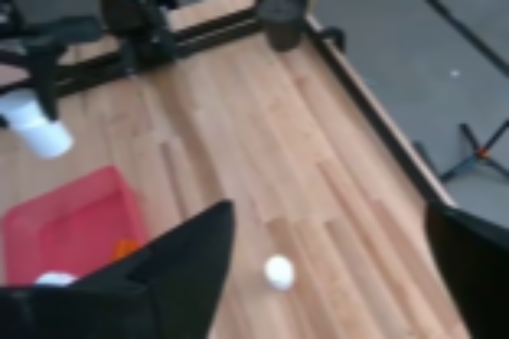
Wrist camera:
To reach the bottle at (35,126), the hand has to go left.
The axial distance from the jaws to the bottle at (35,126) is 0.232 m.
